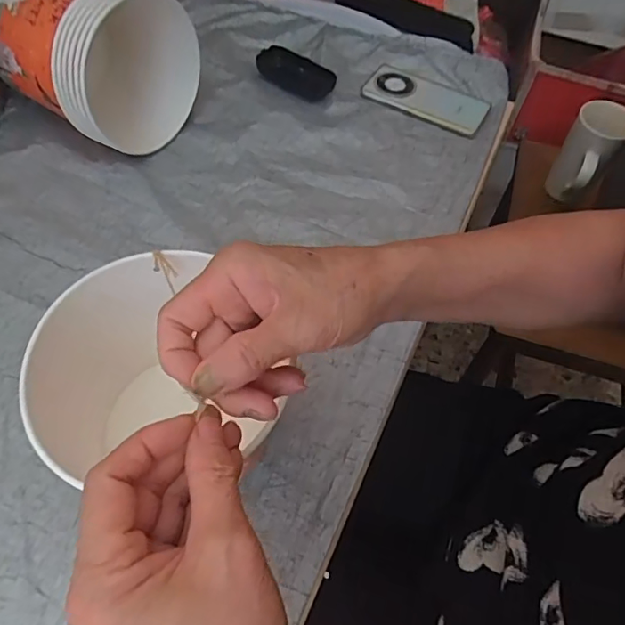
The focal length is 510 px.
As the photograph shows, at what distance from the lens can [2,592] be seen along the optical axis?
1.174 feet

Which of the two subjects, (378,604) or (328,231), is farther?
(328,231)

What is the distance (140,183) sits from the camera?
558mm

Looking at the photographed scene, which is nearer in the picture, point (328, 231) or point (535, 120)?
point (328, 231)

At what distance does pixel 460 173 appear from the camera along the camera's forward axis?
0.607 m

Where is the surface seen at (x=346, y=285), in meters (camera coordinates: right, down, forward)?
(0.017, -0.014, 0.262)

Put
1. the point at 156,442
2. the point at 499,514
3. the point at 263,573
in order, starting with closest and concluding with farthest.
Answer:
the point at 263,573 < the point at 156,442 < the point at 499,514

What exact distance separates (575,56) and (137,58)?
141.2 cm

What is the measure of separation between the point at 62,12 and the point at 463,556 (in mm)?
588

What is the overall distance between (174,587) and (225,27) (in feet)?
2.387

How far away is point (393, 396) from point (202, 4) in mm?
648

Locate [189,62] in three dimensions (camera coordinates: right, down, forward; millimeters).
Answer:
(-142, -287, 583)

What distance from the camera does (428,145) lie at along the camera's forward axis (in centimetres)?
63.4

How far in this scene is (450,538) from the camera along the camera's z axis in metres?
0.409

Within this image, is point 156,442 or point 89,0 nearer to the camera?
point 156,442

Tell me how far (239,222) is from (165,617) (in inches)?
16.17

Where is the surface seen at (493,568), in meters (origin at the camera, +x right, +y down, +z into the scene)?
(0.129, 0.182, 0.371)

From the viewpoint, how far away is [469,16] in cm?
102.7

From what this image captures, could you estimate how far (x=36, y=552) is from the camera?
372mm

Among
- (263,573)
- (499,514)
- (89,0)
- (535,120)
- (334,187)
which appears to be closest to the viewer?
(263,573)

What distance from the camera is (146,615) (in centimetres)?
19.2

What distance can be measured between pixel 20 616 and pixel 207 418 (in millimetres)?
234

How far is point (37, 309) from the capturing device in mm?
473
